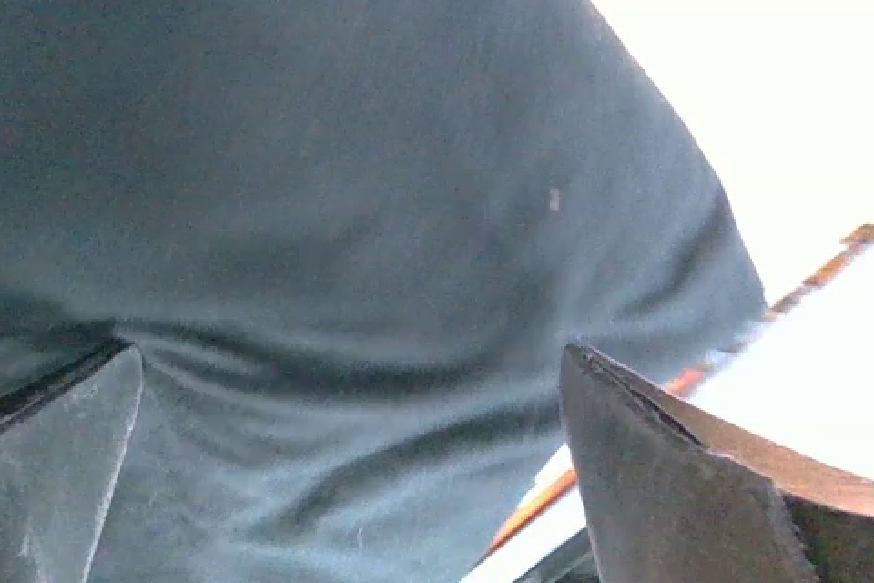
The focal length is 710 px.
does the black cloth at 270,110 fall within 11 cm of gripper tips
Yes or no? Yes
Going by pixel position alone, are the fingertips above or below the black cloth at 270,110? Below
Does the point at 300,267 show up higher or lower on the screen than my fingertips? Higher
